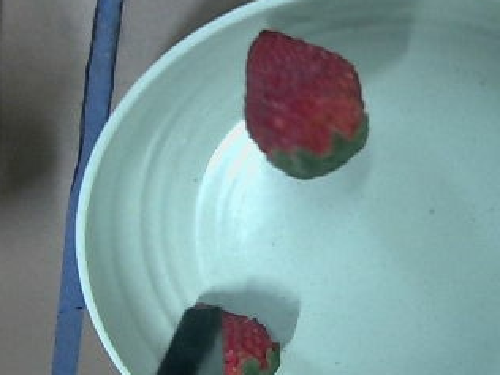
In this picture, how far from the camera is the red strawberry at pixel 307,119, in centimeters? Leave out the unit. 18.9
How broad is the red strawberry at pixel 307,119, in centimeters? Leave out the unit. 3.1
